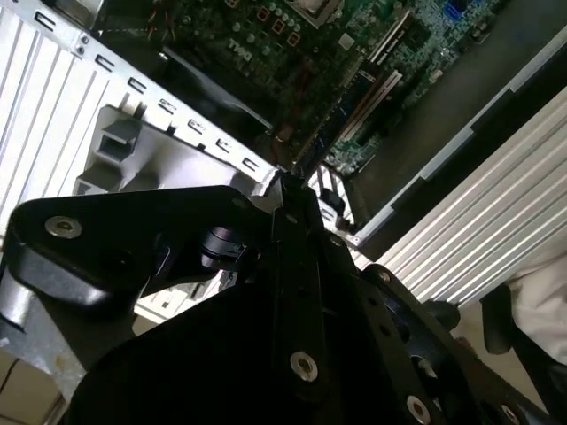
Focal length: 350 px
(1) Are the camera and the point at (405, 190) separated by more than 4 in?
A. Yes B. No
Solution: A. Yes
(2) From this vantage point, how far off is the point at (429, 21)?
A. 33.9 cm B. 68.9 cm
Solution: A. 33.9 cm
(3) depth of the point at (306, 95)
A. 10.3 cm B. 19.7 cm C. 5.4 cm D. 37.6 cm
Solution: D. 37.6 cm
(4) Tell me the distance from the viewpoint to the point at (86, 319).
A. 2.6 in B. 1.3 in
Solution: A. 2.6 in
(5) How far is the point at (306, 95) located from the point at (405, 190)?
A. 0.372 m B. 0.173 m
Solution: B. 0.173 m
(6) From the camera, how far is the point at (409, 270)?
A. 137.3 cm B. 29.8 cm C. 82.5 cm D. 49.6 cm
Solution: D. 49.6 cm
